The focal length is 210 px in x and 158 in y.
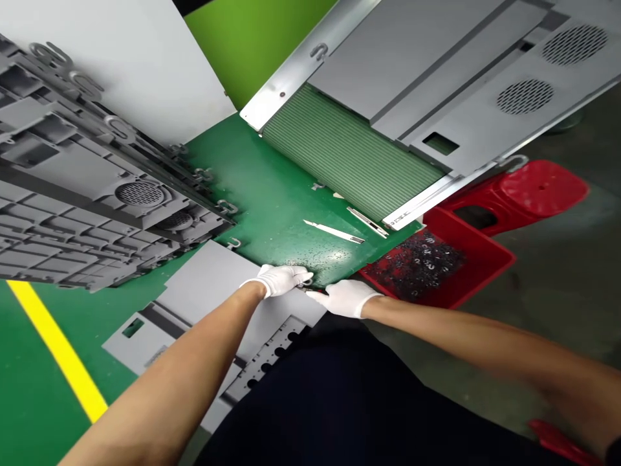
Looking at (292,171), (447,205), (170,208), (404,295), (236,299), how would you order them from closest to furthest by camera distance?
(236,299) < (170,208) < (292,171) < (447,205) < (404,295)

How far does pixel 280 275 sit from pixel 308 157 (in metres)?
0.359

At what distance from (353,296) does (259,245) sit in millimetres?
290

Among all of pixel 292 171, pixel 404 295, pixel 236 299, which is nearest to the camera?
pixel 236 299

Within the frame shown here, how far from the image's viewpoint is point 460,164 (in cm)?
33.8

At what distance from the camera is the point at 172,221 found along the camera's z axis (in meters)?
0.459

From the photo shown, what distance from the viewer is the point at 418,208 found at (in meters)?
0.402

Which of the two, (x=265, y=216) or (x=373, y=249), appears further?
(x=265, y=216)

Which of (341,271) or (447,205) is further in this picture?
(447,205)

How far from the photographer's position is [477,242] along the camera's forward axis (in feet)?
3.787

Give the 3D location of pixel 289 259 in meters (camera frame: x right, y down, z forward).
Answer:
(-0.054, 0.091, 0.521)

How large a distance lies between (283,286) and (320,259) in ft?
0.506

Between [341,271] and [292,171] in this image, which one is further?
[292,171]

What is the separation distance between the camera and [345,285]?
408 mm

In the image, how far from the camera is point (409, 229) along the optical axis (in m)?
0.515

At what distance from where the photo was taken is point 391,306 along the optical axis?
1.158 feet

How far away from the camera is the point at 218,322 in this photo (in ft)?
0.912

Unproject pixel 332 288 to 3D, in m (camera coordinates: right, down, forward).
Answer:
(0.045, 0.153, 0.423)

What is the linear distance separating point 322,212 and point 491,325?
417mm

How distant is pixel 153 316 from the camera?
507mm

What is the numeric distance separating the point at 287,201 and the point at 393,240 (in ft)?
1.020

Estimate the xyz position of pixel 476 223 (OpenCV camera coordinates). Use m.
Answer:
(1.041, -0.075, 1.293)

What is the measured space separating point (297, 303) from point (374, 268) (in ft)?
3.044
